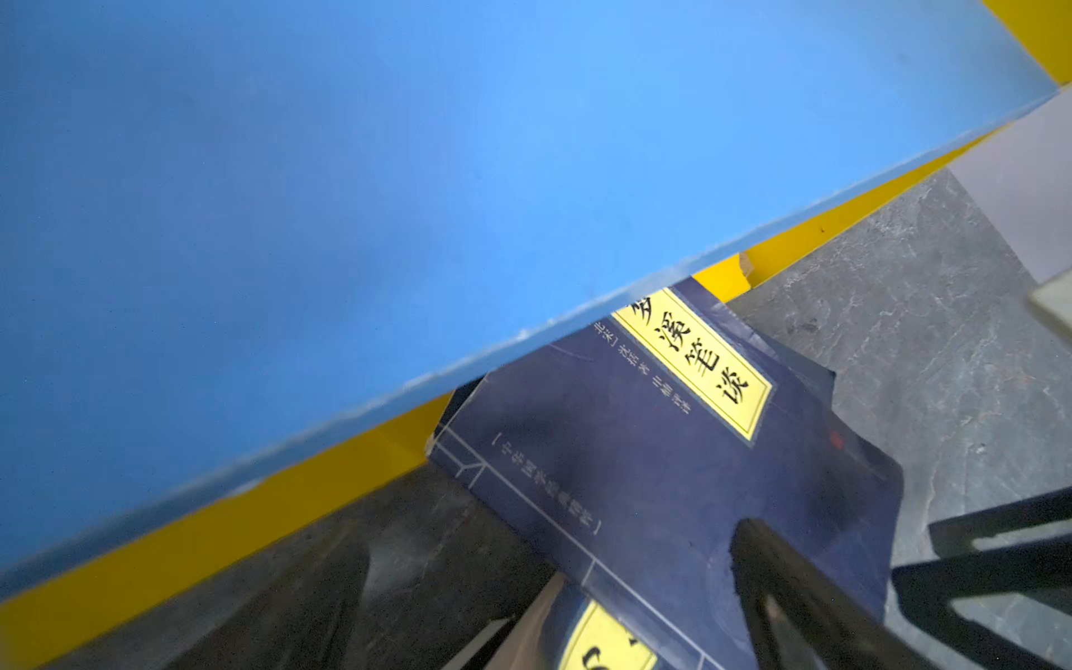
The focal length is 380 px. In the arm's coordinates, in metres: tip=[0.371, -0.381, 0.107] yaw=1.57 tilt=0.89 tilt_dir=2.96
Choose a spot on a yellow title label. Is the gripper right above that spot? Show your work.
Yellow title label: pixel (723, 380)
Where the gripper would land: (512, 536)
Error right in the picture ≈ 0.096 m
Error up in the picture ≈ 0.058 m
Picture right, in the arm's axes = (cos(yaw), sin(yaw)) = (cos(1.57), sin(1.57)) = (0.001, 1.000)
Picture up, in the arm's axes = (-sin(yaw), cos(yaw)) = (-1.000, 0.001)
Move = error right * picture right + error up * picture up = 0.096 * (0.001, 1.000) + 0.058 * (-1.000, 0.001) = (-0.058, 0.096) m
Goal = tip + move = (0.371, -0.381) + (-0.058, 0.096) = (0.313, -0.285) m
Length of the move = sqrt((-0.058)^2 + 0.096^2) = 0.112 m
Lined up (within 0.02 m)? 0.112 >= 0.02, so no
